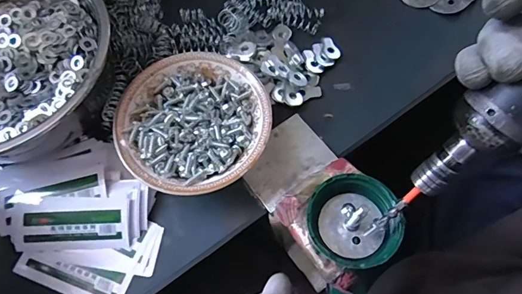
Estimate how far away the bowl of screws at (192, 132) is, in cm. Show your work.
Edges: (113, 123), (272, 123)
True size ~ 13.2 cm
Apparent size = 272 - 113 = 159 px
Focal length ~ 390 px
Depth = focal length * true size / apparent size = 390 * 13.2 / 159 = 32.4 cm
